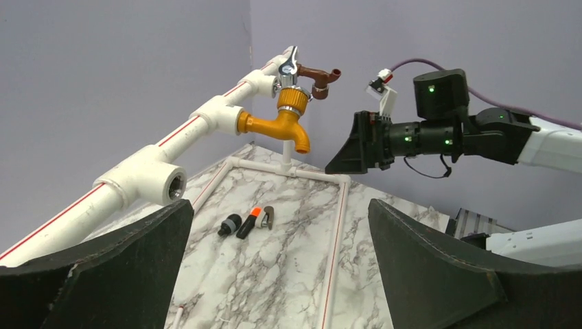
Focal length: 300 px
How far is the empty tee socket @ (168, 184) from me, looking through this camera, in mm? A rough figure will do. 257
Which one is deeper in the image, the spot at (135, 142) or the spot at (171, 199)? spot at (135, 142)
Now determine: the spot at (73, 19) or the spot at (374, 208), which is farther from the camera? spot at (73, 19)
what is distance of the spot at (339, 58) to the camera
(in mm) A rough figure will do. 843
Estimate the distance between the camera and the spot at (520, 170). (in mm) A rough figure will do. 713
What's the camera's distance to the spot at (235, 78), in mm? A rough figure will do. 954
